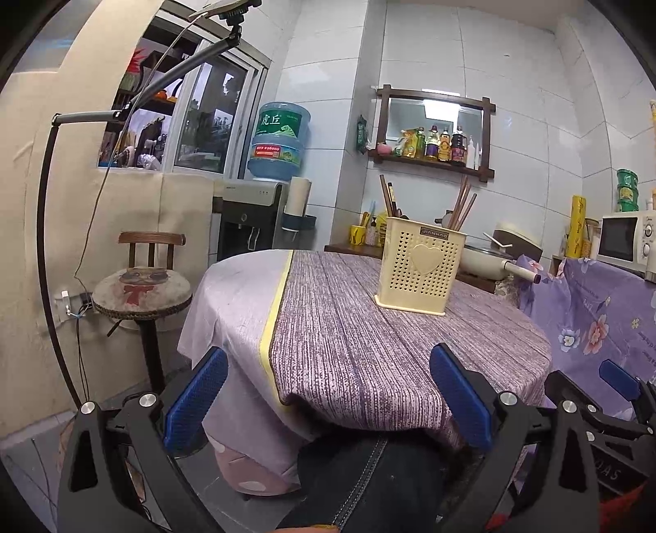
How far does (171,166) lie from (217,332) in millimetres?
924

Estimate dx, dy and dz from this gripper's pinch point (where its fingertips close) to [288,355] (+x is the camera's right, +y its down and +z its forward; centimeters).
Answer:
(-4.0, 4.6, 11.0)

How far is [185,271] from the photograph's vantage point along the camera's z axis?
102.5cm

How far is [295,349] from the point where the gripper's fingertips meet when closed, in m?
0.14

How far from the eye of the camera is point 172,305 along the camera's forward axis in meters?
0.55

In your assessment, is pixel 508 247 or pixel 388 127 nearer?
pixel 508 247

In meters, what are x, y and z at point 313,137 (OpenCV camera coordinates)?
(-0.082, -0.716, 1.176)

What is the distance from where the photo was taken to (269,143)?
1008 millimetres

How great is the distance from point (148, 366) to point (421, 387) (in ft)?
2.69

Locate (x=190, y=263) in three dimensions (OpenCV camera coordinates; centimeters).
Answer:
(-64.2, -5.6, 104.2)

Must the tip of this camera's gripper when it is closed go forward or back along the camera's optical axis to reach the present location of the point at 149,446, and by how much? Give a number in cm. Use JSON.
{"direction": "back", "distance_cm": 8.8}

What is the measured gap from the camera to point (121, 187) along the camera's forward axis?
2.101 ft

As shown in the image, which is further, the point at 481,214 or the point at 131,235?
the point at 481,214

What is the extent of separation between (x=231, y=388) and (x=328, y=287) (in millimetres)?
277

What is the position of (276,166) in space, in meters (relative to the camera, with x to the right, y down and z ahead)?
(-0.241, -0.498, 1.059)

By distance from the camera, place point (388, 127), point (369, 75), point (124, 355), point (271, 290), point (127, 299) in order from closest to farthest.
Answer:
point (271, 290) < point (127, 299) < point (124, 355) < point (369, 75) < point (388, 127)

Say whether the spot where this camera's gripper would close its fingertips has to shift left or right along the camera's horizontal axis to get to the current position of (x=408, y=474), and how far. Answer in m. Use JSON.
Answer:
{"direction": "right", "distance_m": 0.077}

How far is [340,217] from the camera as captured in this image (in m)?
1.28

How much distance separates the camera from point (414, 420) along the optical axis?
193 mm

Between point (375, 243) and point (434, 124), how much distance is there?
86.6cm

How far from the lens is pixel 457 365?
3.55 inches

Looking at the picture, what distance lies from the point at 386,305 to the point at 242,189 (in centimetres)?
89.5

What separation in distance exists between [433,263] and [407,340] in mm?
158

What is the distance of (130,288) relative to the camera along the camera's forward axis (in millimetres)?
528

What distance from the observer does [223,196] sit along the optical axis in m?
1.09

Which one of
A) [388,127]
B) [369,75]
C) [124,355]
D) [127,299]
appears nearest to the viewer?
[127,299]

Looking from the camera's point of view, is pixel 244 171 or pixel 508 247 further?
pixel 244 171
